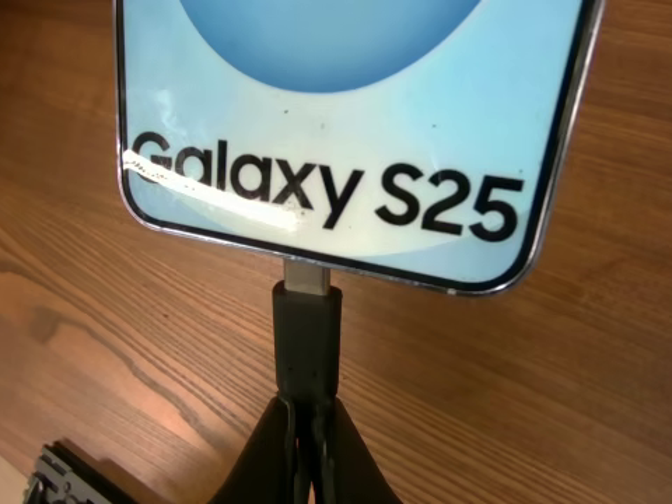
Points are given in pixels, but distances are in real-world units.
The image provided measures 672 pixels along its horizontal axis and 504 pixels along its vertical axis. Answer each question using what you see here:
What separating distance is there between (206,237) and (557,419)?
1.199ft

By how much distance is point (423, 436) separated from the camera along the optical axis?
38.4cm

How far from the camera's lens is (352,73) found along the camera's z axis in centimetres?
6.4

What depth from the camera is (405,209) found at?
6.6 centimetres

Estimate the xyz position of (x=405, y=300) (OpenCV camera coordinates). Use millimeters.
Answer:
(60, 42, 403)

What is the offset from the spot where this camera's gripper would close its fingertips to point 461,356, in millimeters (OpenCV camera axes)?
(110, 52, 290)

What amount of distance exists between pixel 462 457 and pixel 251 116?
0.376m

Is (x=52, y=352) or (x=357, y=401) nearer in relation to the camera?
(x=357, y=401)

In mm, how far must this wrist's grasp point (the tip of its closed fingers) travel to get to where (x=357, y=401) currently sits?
324

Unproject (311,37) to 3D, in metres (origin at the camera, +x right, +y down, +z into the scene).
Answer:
(-0.004, -0.031, 0.065)

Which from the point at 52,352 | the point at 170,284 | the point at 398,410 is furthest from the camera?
the point at 52,352

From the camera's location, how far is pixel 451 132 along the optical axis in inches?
2.42

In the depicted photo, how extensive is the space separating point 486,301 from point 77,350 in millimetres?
436

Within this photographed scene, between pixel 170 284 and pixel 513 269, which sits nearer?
pixel 513 269

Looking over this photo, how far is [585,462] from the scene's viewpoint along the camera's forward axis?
351 millimetres

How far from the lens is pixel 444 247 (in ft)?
0.216

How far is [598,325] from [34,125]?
2.169ft

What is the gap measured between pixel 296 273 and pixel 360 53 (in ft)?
0.133

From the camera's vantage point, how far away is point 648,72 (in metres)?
0.375

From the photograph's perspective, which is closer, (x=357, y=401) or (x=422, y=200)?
(x=422, y=200)

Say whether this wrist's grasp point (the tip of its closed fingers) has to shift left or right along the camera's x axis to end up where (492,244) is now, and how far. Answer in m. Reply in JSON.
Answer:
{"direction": "right", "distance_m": 0.028}

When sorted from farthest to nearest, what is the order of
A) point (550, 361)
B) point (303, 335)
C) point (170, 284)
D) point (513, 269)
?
point (170, 284) > point (550, 361) > point (303, 335) > point (513, 269)

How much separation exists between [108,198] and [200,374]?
0.766ft

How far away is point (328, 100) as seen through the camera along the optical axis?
66 millimetres

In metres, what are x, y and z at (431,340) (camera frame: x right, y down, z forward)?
(0.081, 0.075, 0.392)

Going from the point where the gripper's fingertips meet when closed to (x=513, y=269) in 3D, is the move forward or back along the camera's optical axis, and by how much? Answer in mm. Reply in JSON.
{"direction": "back", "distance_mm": 31}

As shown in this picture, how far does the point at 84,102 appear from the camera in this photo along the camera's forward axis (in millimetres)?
539
